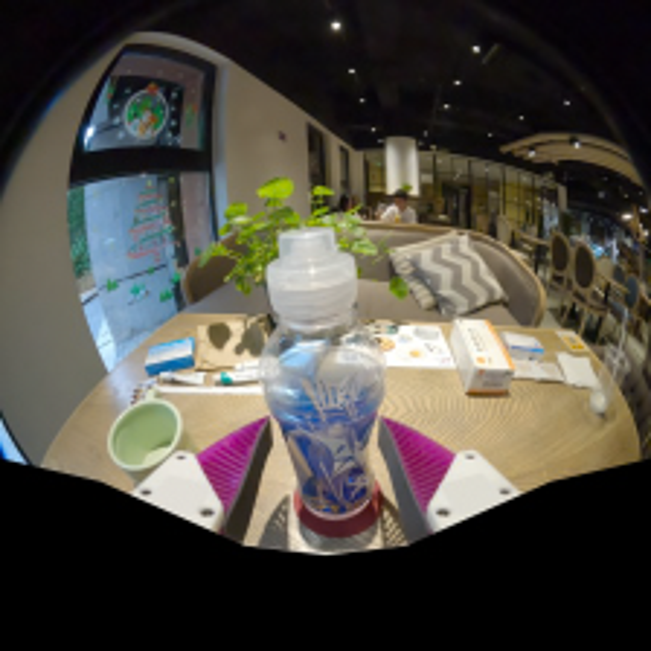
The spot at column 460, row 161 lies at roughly 4.41 m from the camera.
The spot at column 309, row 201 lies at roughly 3.34 m from the camera.
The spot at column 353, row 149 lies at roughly 5.02 m from the camera.
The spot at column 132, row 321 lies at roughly 1.03 m from the camera.
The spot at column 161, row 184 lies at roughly 1.05 m from the camera.
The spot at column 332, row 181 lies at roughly 4.25 m from the camera.
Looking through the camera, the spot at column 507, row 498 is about 0.05 m away.
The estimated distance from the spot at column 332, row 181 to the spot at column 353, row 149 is 1.77 m.
